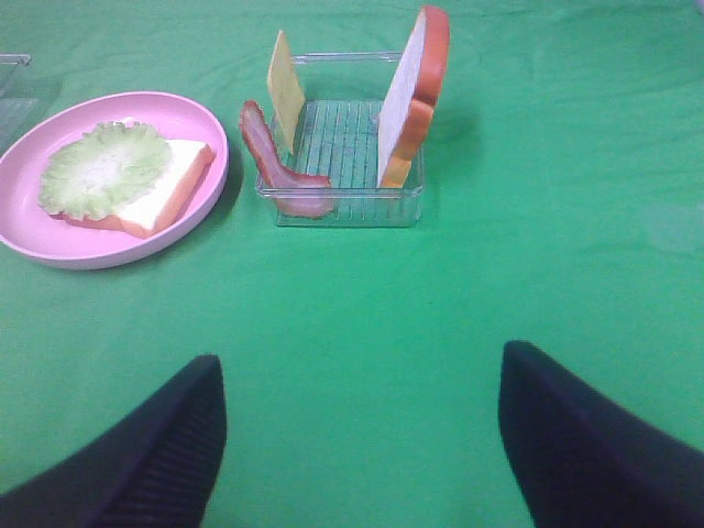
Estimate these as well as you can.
the plate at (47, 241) depth along approach from the jaw tips ... 34 cm
TCP lateral offset to the plate ... 25 cm left
